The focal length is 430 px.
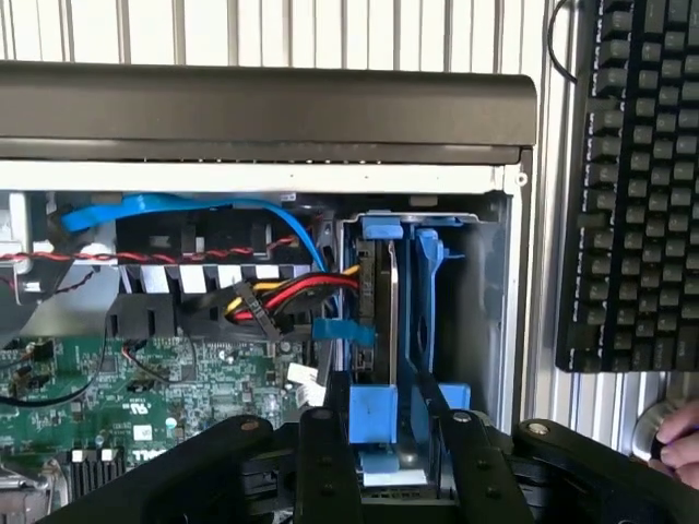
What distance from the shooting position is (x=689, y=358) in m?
0.336

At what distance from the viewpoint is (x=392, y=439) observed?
192 mm

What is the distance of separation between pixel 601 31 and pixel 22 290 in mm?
386

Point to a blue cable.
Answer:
(190, 204)

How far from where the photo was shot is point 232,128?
0.521ft

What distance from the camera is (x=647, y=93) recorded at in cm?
30.7

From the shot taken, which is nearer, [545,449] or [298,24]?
[545,449]

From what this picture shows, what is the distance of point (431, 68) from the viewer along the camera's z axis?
1.095ft

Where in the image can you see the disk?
(383, 316)

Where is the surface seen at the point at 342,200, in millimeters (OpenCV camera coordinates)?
(-3, -29, 189)

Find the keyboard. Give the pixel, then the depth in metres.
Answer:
(639, 186), 0.310 metres

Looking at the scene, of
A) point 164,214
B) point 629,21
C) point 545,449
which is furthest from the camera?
point 629,21

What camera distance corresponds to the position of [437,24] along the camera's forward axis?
13.01 inches

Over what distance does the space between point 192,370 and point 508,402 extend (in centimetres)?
23.4

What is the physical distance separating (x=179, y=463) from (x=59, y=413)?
30.6 cm

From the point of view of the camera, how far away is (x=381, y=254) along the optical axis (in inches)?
7.38

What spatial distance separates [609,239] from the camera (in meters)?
0.313

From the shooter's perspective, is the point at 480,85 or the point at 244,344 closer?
the point at 480,85

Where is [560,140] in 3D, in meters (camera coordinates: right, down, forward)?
(0.170, -0.102, 0.342)

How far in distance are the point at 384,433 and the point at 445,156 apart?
122 millimetres
